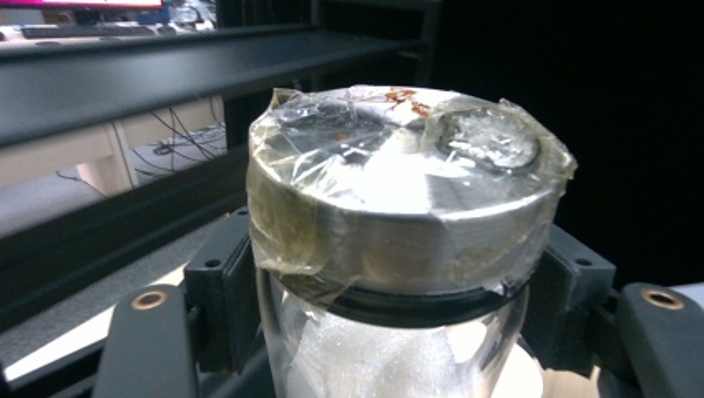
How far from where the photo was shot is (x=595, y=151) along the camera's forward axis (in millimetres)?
811

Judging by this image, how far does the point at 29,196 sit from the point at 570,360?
226.4cm

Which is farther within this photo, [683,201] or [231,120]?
[231,120]

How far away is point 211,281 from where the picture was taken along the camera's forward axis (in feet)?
0.23

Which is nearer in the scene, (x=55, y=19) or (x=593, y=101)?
(x=593, y=101)

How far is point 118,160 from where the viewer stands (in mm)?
1494

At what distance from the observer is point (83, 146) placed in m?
1.37

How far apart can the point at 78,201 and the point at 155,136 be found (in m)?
0.53

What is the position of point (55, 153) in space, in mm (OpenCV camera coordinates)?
(-1081, -169, 1303)

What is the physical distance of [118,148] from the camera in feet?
4.82

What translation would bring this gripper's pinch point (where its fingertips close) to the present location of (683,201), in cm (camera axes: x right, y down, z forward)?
(66.5, -0.3, 61.5)

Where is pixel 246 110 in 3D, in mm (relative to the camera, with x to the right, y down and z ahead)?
(-429, -364, 1465)

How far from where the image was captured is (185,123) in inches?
64.37

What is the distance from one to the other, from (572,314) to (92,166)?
2029mm

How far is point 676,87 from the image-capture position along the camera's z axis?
679mm

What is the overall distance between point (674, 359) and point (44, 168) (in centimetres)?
169.9

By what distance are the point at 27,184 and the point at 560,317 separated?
7.787 feet

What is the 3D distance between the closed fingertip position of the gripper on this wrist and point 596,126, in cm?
87.7

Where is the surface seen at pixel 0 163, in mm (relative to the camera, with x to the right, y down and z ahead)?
(-1158, -120, 1182)

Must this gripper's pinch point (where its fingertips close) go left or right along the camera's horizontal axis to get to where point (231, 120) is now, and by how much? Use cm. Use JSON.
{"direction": "left", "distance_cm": 50.8}

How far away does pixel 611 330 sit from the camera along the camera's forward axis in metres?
0.07

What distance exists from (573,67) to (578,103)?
0.08m

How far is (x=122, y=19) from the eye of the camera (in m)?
1.54
